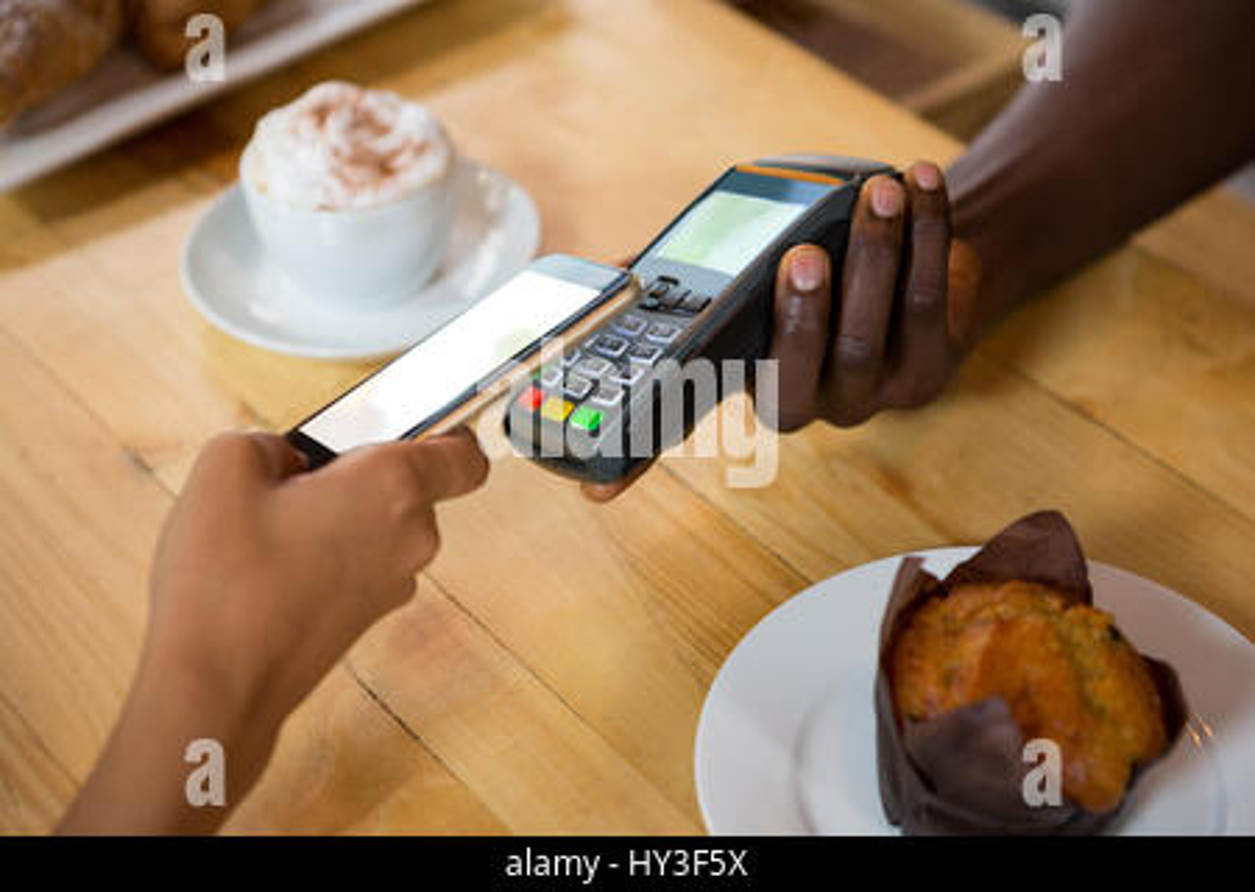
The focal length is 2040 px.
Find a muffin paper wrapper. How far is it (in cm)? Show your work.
Position in the image: (985, 731)
Opposite edges: (955, 832), (1036, 514)
Size in pixels = √((1036 − 955)² + (832 − 514)²) = 328 px
Real size ≈ 10.6 cm
Depth = focal length × real size / size in pixels = 2040 × 10.6 / 328 = 65.9 cm
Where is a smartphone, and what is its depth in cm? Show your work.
Position in the image: (464, 358)
Opposite edges: (308, 455), (617, 268)
Size in pixels = √((617 − 308)² + (455 − 268)²) = 361 px
Real size ≈ 12.8 cm
Depth = focal length × real size / size in pixels = 2040 × 12.8 / 361 = 72.3 cm
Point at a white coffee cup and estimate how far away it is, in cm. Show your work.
Position in the image: (355, 238)
Opposite edges: (257, 232), (444, 243)
Size in pixels = √((444 − 257)² + (243 − 232)²) = 187 px
Real size ≈ 8.2 cm
Depth = focal length × real size / size in pixels = 2040 × 8.2 / 187 = 89.5 cm
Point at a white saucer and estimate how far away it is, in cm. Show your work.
Position in the image: (375, 333)
Opposite edges: (193, 302), (539, 243)
Size in pixels = √((539 − 193)² + (302 − 243)²) = 351 px
Real size ≈ 16.0 cm
Depth = focal length × real size / size in pixels = 2040 × 16.0 / 351 = 93.0 cm
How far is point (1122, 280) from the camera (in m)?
0.941
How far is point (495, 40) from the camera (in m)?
1.118
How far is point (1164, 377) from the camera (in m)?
0.890
